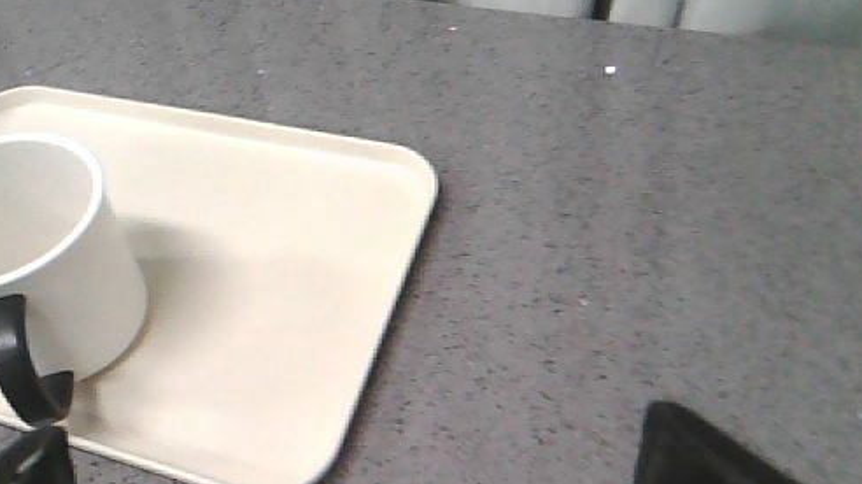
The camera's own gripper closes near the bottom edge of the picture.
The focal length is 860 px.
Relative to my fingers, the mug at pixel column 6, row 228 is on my left.
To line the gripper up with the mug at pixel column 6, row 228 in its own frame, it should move 175 mm left and 74 mm down.
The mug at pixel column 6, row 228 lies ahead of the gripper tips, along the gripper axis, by 306 mm.
